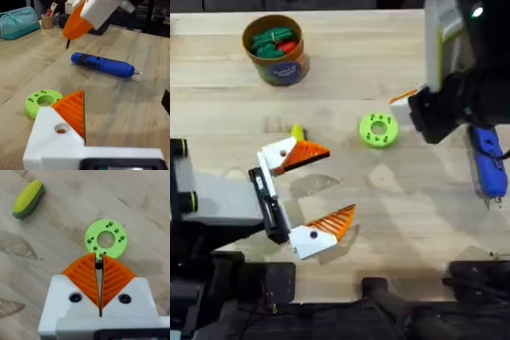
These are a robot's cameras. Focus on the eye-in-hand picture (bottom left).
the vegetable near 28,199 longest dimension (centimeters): 8.7
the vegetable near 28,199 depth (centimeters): 34.7
